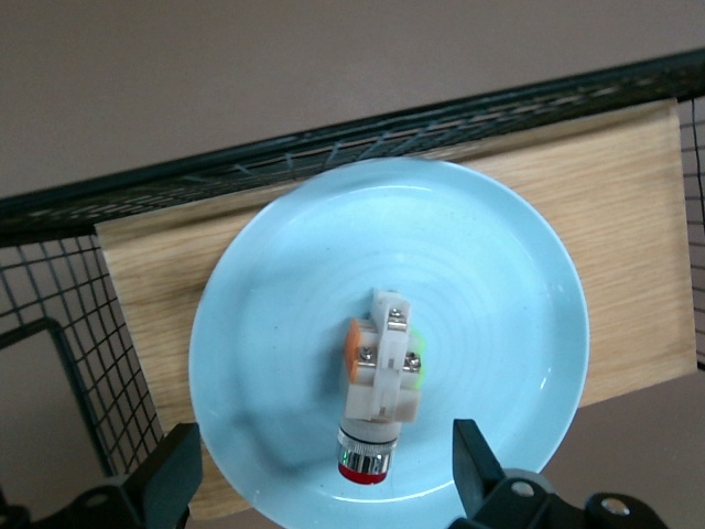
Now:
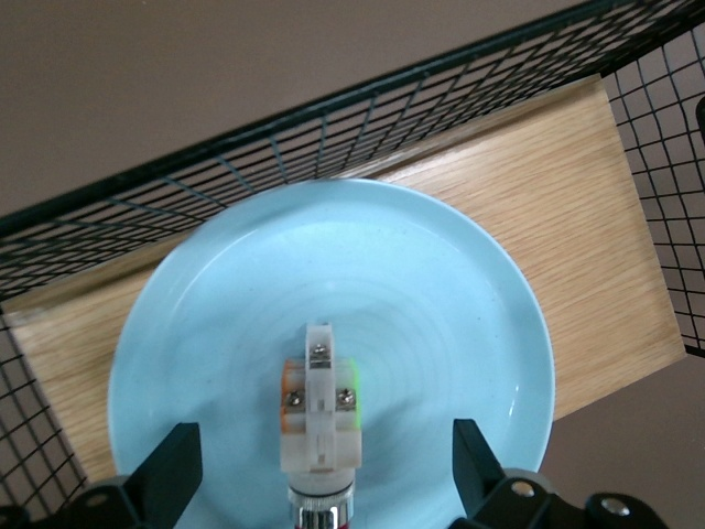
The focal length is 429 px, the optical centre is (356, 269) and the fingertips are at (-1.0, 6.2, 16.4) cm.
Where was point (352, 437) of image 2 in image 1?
[412, 396]
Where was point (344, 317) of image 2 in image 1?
[406, 288]
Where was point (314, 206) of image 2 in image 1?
[400, 181]
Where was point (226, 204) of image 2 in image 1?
[326, 167]
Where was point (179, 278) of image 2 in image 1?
[268, 229]
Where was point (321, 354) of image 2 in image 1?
[397, 318]
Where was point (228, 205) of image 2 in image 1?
[327, 168]
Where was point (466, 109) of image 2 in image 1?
[551, 117]
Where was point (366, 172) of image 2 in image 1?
[445, 157]
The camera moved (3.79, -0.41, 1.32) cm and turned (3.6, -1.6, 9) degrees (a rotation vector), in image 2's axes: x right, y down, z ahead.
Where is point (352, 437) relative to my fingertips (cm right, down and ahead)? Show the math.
In image 1: (412, 396)
Lens distortion: small
With the camera's turn undone = (412, 396) rotated by (-3.6, 1.6, -9) degrees = (447, 415)
Shift in x = 447 - 352 = 95 px
Pixels from centre = 447 - 356 = 91 px
Depth = (focal length * move right - pixels from centre * move ahead) / shift = (429 * 3.79 - 91 * 1.32) / 95 = (1625.91 - 120.12) / 95 = 1505.79 / 95 = 15.9 cm
Right of the camera = (x - centre x) * depth / focal length = (352 - 356) * 15.9 / 429 = -0.1 cm
Down from the camera = (y - centre y) * depth / focal length = (437 - 269) * 15.9 / 429 = 6.2 cm
Offset = (right, down, depth) - fingertips = (-0.1, 6.2, 15.9) - (-1.0, 6.2, 16.4) = (0.9, 0.0, -0.5) cm
Between the fingers? yes
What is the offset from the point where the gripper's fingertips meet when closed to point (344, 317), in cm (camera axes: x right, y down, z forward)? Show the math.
In image 1: (406, 288)
Lens distortion: small
With the camera's turn undone = (406, 288) rotated by (-3.6, 1.6, -9) degrees = (423, 306)
Shift in x = 423 - 344 = 79 px
Pixels from centre = 423 - 356 = 67 px
Depth = (focal length * move right - pixels from centre * move ahead) / shift = (429 * 3.79 - 67 * 1.32) / 79 = (1625.91 - 88.44) / 79 = 1537.47 / 79 = 19.5 cm
Right of the camera = (x - centre x) * depth / focal length = (344 - 356) * 19.5 / 429 = -0.5 cm
Down from the camera = (y - centre y) * depth / focal length = (317 - 269) * 19.5 / 429 = 2.2 cm
Offset = (right, down, depth) - fingertips = (-0.5, 2.2, 19.5) - (-1.0, 6.2, 16.4) = (0.5, -4.0, 3.1) cm
Between the fingers? no
